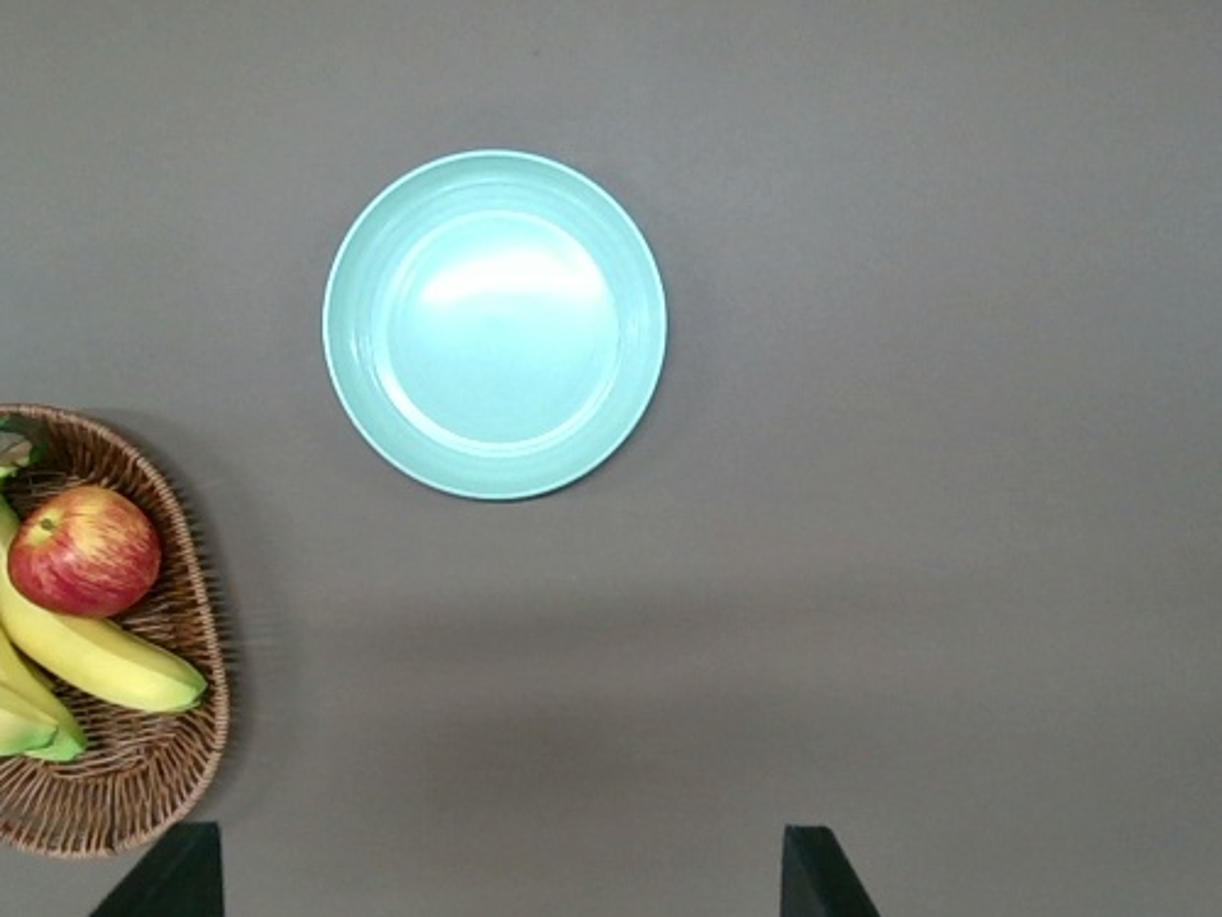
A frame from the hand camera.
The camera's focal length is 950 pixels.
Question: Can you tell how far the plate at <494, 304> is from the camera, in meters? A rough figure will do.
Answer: 0.56 meters.

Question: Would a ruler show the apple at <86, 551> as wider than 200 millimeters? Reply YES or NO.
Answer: NO.

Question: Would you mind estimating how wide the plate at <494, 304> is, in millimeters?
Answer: 197 millimeters.

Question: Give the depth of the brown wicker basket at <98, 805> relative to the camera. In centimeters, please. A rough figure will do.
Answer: 59 centimeters.

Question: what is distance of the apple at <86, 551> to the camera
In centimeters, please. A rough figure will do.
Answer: 51 centimeters.

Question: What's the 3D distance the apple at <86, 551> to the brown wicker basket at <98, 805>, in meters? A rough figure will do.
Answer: 0.18 meters.

